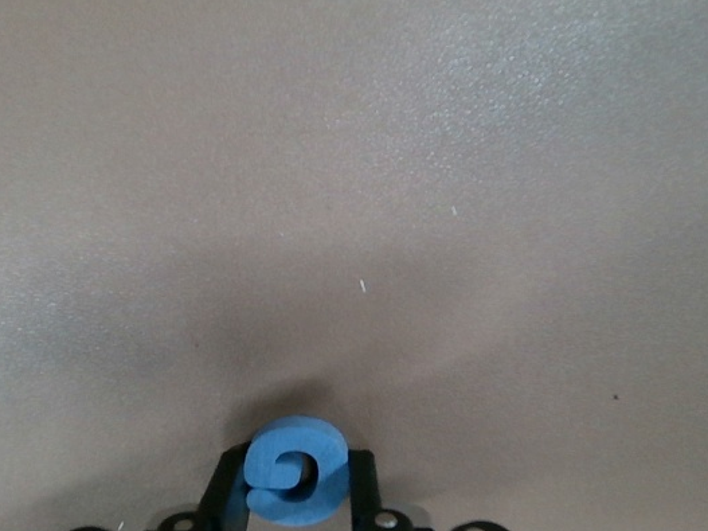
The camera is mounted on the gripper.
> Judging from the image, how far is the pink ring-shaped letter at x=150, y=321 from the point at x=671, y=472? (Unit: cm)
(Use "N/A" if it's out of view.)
N/A
> Point to a blue letter. (Use "N/A" if it's out of view.)
x=292, y=471
